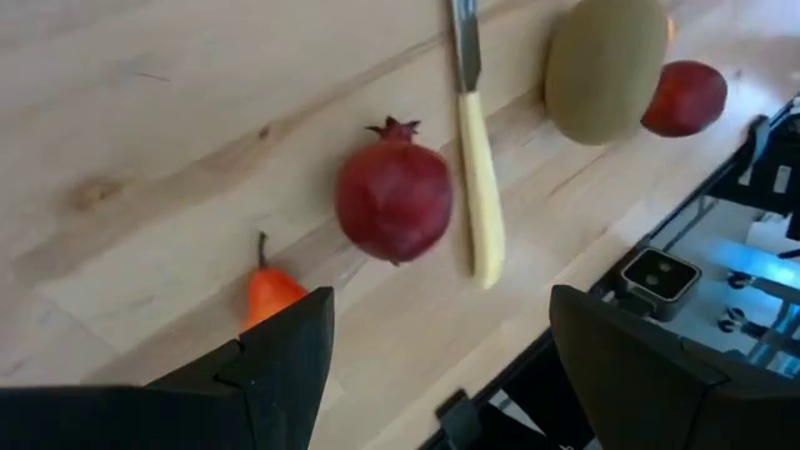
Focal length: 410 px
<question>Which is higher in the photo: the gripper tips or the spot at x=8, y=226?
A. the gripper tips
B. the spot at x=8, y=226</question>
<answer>B</answer>
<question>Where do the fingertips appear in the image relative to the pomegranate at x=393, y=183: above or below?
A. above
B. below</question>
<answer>B</answer>
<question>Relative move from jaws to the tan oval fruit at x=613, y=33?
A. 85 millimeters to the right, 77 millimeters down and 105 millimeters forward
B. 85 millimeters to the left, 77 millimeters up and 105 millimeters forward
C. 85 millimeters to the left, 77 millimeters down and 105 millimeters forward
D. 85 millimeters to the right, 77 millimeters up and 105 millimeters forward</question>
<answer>D</answer>
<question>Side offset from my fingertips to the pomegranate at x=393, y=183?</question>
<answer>14 millimeters to the left</answer>
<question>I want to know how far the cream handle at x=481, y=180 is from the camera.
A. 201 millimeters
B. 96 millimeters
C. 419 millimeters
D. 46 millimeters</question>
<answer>A</answer>
